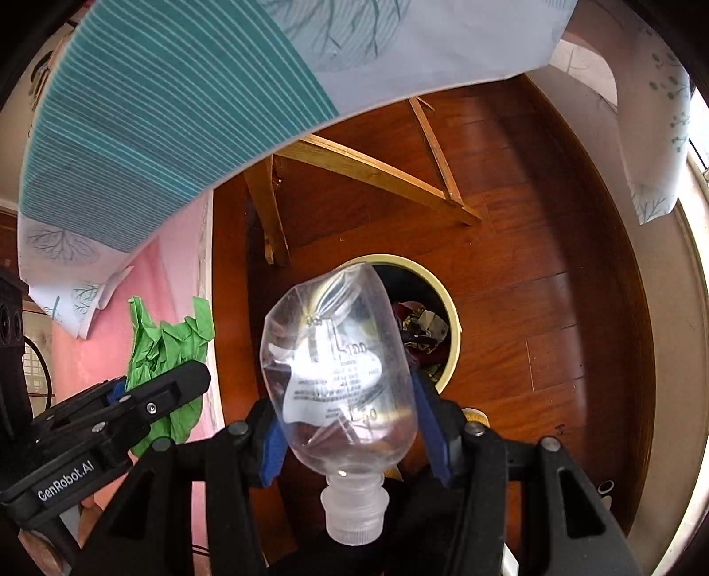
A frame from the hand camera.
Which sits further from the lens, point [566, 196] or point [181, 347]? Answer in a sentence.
Point [566, 196], it's more distant.
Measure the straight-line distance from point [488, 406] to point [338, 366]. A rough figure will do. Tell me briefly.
Best guess: 0.56 m.
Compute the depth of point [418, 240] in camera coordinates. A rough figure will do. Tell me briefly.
0.62 m or so.
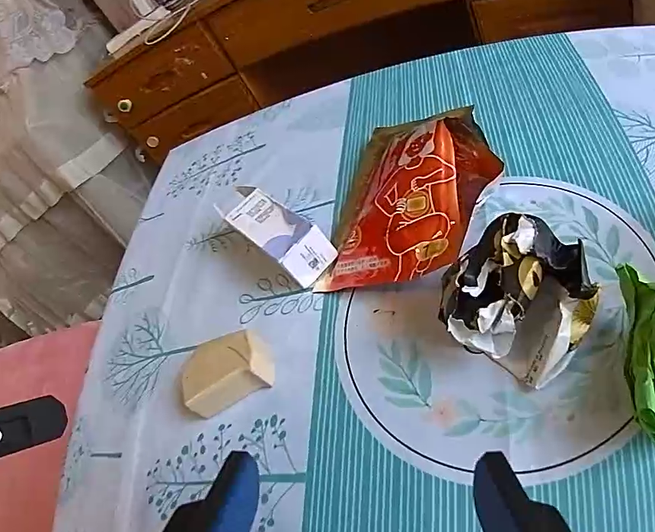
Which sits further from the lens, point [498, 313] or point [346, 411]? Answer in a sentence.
Point [346, 411], it's more distant.
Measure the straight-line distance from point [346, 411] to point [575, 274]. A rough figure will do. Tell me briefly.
Best guess: 0.14 m.
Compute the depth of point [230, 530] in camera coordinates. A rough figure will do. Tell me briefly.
0.09 m or so.
